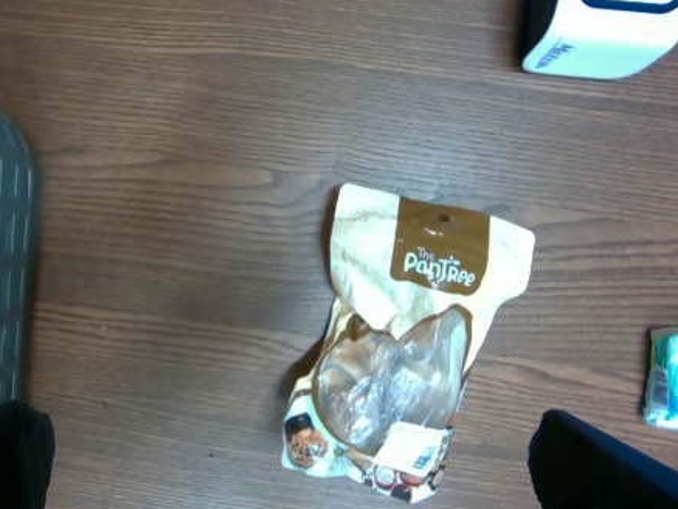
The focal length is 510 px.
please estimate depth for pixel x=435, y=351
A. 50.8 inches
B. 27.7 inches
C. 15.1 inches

C.

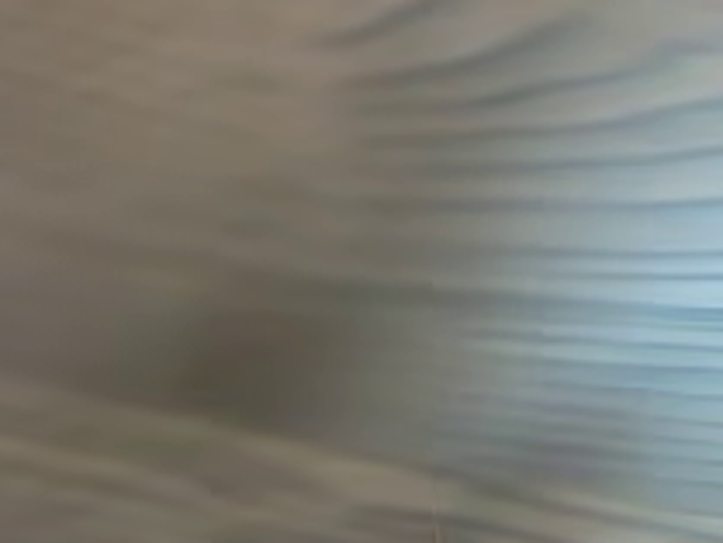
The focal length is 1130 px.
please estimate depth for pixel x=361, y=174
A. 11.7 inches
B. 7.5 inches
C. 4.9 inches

A.

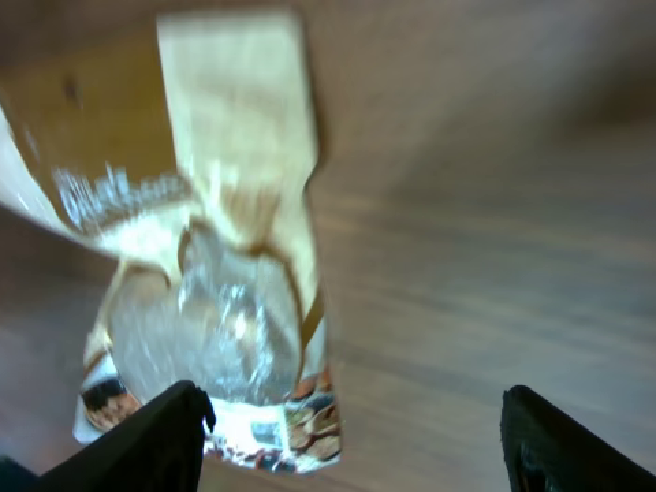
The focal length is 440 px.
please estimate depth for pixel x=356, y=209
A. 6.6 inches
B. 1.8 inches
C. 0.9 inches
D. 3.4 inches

A.

